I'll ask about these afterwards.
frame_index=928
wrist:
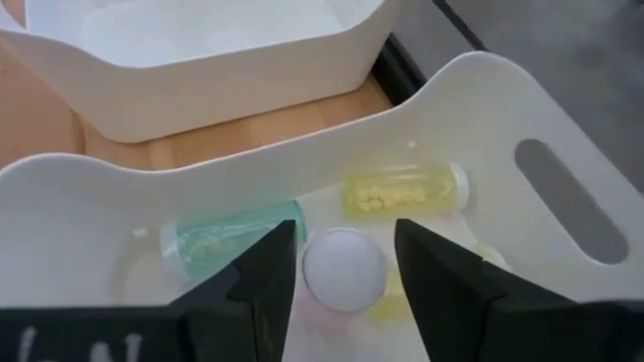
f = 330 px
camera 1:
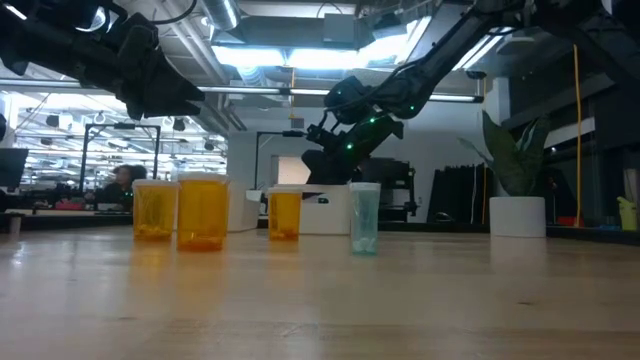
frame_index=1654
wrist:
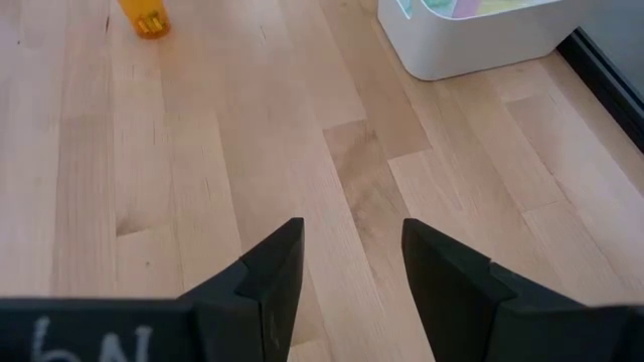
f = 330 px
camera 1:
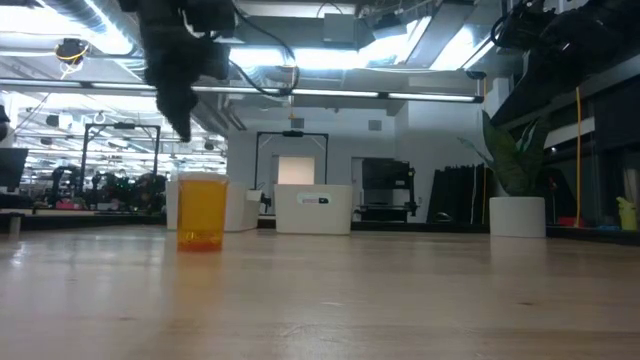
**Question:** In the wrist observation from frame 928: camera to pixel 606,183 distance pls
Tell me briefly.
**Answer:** Around 11.9 centimetres.

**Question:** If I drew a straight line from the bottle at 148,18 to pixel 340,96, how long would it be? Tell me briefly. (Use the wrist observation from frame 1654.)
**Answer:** Roughly 22.1 centimetres in a straight line.

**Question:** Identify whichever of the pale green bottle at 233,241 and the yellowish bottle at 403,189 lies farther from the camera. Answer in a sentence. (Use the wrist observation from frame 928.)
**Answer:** I think the yellowish bottle.

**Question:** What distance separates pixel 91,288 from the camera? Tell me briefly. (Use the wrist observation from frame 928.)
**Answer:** 12.3 centimetres from the camera.

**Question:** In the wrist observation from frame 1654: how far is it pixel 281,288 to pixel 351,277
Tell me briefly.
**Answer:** Close to 18.3 centimetres.

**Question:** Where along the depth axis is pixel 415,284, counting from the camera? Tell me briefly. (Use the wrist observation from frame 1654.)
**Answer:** 9.3 centimetres from the camera.

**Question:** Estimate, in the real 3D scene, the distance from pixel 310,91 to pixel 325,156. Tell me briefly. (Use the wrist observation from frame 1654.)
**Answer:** Around 8.0 centimetres, point to point.

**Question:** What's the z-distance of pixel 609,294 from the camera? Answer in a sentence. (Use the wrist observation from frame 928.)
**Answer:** I'd estimate 12.6 centimetres.

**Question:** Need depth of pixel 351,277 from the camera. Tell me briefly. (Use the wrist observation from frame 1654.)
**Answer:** Around 25.1 centimetres.

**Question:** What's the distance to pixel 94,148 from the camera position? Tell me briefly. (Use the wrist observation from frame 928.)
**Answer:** Roughly 18.9 centimetres from the viewpoint.

